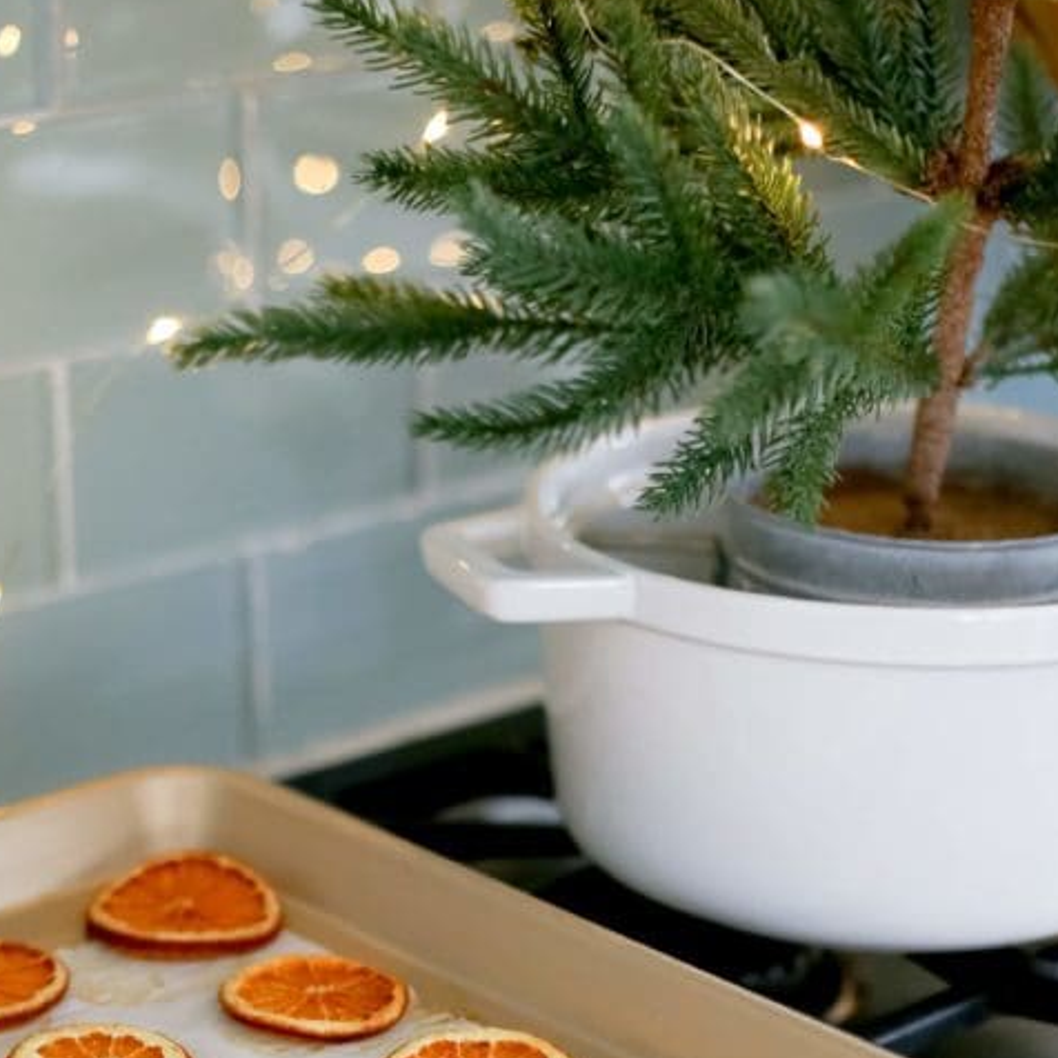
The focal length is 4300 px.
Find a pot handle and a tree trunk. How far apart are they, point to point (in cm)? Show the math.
Pot handle: pixel (521, 585), depth: about 126.2 cm
Tree trunk: pixel (965, 254), depth: about 126.9 cm
Gap across the image: about 16.4 cm
Depth gap = 126.9 - 126.2 = 0.7 cm
Total distance = sqrt(gap across the image^2 + depth gap^2) = sqrt(16.4^2 + 0.7^2) = 16.4 cm
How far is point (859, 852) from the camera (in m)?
1.281
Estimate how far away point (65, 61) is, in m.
1.388
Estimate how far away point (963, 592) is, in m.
1.272
